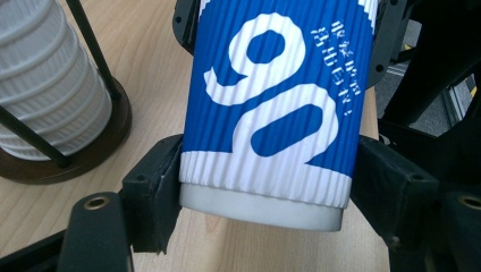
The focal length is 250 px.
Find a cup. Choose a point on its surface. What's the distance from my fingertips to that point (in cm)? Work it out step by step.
Where the fingertips would meet: at (261, 152), depth ≈ 11.4 cm
Cup: at (272, 107), depth ≈ 6.2 cm
Ahead = object depth - fingertip depth = 6.2 - 11.4 = -5.2 cm
Right of the fingertips ≈ -0.2 cm
Down from the fingertips ≈ -1.5 cm
Distance = √(ahead² + right² + down²) = √((-5.2)² + (-0.2)² + (-1.5)²) = 5.4 cm
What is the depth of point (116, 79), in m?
0.21
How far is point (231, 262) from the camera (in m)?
0.16
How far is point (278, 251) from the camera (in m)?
0.17
